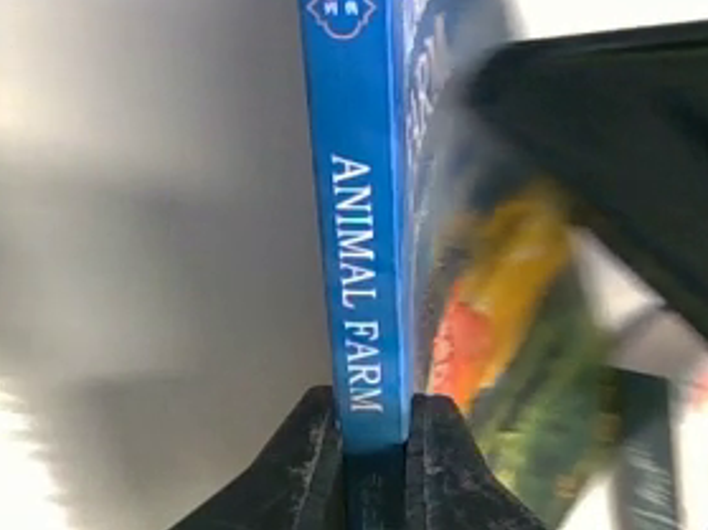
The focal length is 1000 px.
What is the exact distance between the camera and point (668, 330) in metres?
0.28

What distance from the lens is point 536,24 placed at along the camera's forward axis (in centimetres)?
25.2

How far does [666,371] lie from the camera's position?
27.1 cm

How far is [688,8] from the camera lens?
296 mm

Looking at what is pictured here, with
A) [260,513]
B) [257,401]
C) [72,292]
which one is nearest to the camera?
[260,513]

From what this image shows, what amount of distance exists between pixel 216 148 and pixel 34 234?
40 mm

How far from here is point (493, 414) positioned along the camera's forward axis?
238mm

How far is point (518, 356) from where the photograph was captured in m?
0.24

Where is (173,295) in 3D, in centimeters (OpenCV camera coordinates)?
(-3.4, 0.6, 19.4)

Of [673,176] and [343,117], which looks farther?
[673,176]

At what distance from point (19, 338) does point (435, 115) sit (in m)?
0.09

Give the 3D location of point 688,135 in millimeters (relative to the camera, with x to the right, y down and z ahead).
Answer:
(54, -21, 158)

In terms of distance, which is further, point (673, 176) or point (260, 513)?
point (673, 176)

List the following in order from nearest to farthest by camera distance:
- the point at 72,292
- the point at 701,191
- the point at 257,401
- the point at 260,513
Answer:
the point at 260,513 < the point at 701,191 < the point at 72,292 < the point at 257,401

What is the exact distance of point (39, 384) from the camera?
17.9 centimetres

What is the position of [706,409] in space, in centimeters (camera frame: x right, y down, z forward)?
(10.2, 4.2, 28.0)

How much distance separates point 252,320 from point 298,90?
1.91 inches

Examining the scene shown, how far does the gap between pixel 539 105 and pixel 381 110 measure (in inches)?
3.10

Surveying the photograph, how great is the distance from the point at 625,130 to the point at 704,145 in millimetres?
13

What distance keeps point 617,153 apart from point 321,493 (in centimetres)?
8.7

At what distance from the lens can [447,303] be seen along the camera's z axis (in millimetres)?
216

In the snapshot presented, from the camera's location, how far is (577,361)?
0.856 ft
